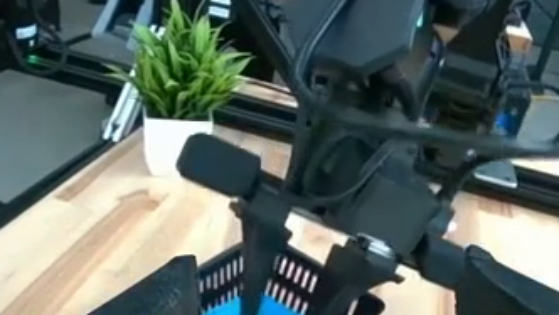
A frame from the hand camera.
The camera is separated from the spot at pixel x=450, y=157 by 63 centimeters.
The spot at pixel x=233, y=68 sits 54 centimeters from the camera.
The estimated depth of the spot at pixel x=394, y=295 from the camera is 46 centimeters.
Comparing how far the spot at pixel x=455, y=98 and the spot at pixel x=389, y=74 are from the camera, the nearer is the spot at pixel x=389, y=74.
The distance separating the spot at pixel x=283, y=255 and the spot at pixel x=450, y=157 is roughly 30 centimeters.
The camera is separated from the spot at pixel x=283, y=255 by 42 centimeters.
